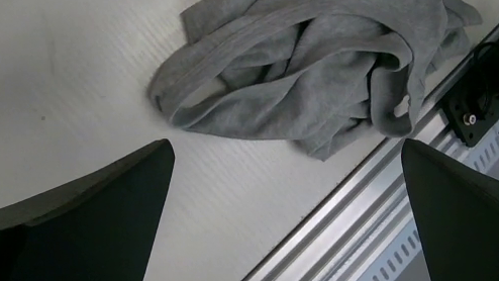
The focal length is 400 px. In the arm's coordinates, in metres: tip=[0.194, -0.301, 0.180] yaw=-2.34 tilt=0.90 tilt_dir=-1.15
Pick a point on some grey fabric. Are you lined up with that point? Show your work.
Grey fabric: pixel (331, 14)
Where the gripper would land if lowered vertically: (197, 112)
Gap right in the picture ≈ 0.095 m
Gap up in the picture ≈ 0.073 m
Picture right, in the arm's axes = (cos(yaw), sin(yaw)) = (cos(-2.34), sin(-2.34)) = (-0.696, -0.718)
Picture up, in the arm's axes = (-sin(yaw), cos(yaw)) = (0.718, -0.696)
Move = gap right × picture right + gap up × picture up = 0.095 × (-0.696, -0.718) + 0.073 × (0.718, -0.696) = (-0.014, -0.119) m
Goal = tip + move = (0.194, -0.301) + (-0.014, -0.119) = (0.180, -0.420) m
Distance to move = √((-0.014)² + (-0.119)²) = 0.120 m
Lined up (within 0.02 m)? 0.120 ≥ 0.02, so no
